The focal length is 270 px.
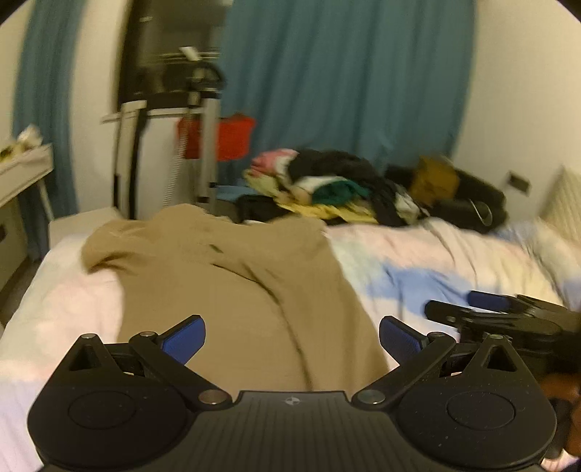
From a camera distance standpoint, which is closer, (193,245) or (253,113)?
(193,245)

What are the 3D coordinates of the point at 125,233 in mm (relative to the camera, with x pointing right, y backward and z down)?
(-320, -438, -32)

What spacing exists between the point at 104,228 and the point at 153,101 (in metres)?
1.272

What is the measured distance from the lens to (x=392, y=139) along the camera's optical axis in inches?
59.61

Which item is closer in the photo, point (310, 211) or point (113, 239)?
point (113, 239)

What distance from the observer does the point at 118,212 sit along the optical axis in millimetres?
1136

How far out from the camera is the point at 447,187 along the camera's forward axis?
1491 millimetres

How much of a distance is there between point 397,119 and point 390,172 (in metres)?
0.360

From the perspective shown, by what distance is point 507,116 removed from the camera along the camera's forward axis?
1202mm

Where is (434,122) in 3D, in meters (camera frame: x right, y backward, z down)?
(1.008, -1.589, -0.917)

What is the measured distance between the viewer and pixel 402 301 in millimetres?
457

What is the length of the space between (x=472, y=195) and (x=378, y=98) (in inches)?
33.51

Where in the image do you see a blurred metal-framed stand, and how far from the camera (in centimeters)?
(210, 130), 86.9 centimeters

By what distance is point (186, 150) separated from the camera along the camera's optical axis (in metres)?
1.019

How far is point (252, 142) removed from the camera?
1423 millimetres

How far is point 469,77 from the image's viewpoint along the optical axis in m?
1.410

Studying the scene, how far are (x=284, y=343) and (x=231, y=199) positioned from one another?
101.5cm

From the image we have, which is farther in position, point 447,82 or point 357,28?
point 447,82
